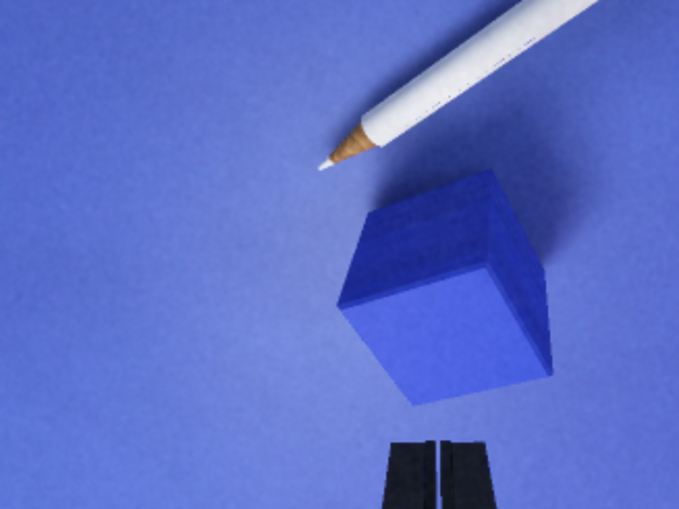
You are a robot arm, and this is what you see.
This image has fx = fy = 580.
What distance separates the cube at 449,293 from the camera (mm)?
151 mm
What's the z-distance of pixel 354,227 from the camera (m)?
0.203 m
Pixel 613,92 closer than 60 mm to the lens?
no
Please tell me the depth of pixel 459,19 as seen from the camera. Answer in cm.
14.6 cm
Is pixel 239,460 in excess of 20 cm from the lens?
yes
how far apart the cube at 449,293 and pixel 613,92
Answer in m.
0.072 m
